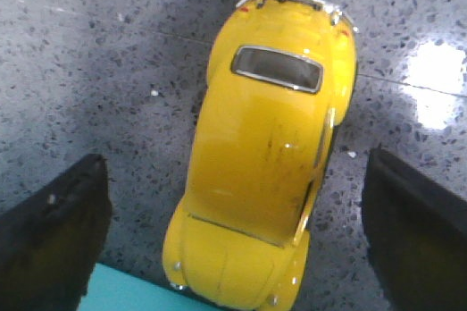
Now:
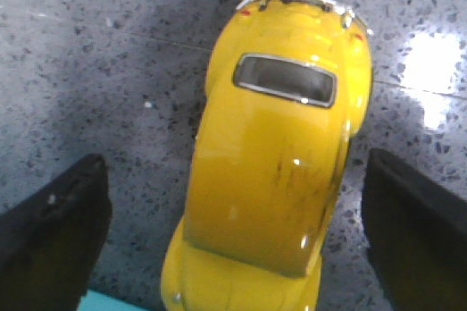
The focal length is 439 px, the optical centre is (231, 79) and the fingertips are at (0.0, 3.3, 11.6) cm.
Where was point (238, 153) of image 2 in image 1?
[234, 134]
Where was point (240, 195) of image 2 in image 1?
[234, 171]
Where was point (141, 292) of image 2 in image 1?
[144, 266]
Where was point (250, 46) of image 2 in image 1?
[247, 39]
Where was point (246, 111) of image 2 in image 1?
[242, 96]
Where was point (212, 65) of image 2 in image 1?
[213, 56]
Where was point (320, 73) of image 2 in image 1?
[308, 64]
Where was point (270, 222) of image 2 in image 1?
[260, 195]
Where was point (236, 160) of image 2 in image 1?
[231, 140]
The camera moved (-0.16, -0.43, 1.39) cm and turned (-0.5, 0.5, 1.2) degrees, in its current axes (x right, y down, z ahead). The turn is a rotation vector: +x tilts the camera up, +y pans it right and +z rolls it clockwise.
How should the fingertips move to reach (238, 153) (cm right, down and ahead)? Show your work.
Same point in image 1: (234, 134)
Lens distortion: small
Corrected for the turn = (234, 134) rotated by (0.5, -0.5, -1.2) degrees = (231, 130)
Parallax in y = 130 − 153 = -23 px
Pixels from centre = 130 − 79 = 51 px
Depth = (focal length × move down − pixels from centre × move ahead) / parallax = (439 × (-0.43) − 51 × 1.39) / (-23) = (-188.77 − 70.89) / (-23) = -259.66 / (-23) = 11.3 cm
Right of the camera = (x − centre x) × depth / focal length = (238 − 231) × 11.3 / 439 = 0.2 cm
Down from the camera = (y − centre y) × depth / focal length = (153 − 79) × 11.3 / 439 = 1.9 cm
Offset = (right, down, depth) − fingertips = (0.2, 1.9, 11.3) − (0.0, 3.3, 11.6) = (0.2, -1.4, -0.3) cm
Between the fingers? maybe
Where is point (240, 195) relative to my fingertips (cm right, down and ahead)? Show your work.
Same point in image 1: (234, 171)
Lens distortion: small
Corrected for the turn = (234, 171) rotated by (0.5, -0.5, -1.2) degrees = (232, 167)
Parallax in y = 167 − 195 = -28 px
Pixels from centre = 167 − 79 = 88 px
Depth = (focal length × move down − pixels from centre × move ahead) / parallax = (439 × (-0.43) − 88 × 1.39) / (-28) = (-188.77 − 122.32) / (-28) = -311.09 / (-28) = 11.1 cm
Right of the camera = (x − centre x) × depth / focal length = (240 − 231) × 11.1 / 439 = 0.2 cm
Down from the camera = (y − centre y) × depth / focal length = (195 − 79) × 11.1 / 439 = 2.9 cm
Offset = (right, down, depth) − fingertips = (0.2, 2.9, 11.1) − (0.0, 3.3, 11.6) = (0.2, -0.4, -0.5) cm
Between the fingers? yes
